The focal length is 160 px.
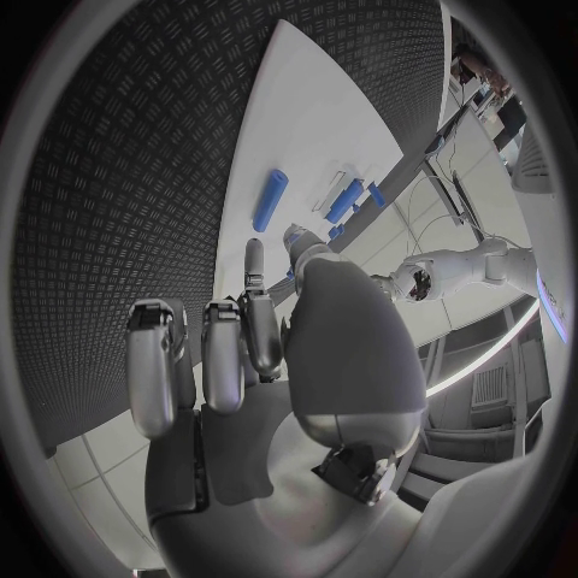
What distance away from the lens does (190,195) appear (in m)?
0.090

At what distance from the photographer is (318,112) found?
91 millimetres

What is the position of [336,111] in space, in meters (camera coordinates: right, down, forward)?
(0.040, -0.113, 0.097)

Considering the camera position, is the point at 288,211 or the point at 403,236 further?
the point at 403,236

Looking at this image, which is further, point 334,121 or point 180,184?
point 334,121

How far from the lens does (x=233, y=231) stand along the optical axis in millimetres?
143

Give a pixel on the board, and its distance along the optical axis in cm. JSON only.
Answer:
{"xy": [301, 108], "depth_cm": 8.2}

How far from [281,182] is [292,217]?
0.285 ft

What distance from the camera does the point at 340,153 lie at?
147 millimetres

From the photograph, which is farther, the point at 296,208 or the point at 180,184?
the point at 296,208

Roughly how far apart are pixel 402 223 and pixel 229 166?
5.473ft

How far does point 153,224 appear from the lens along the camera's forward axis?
8.3cm

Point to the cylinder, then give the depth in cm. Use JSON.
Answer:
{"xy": [270, 200], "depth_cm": 12.2}

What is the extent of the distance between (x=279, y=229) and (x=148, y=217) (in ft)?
0.496

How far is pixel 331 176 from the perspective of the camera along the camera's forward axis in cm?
15.6

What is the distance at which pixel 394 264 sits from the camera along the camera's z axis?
4.667ft

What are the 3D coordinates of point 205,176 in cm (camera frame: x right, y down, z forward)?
(-5.2, -5.7, 8.7)

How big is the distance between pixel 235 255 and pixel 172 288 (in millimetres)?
77

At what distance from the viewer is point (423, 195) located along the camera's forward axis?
1033mm
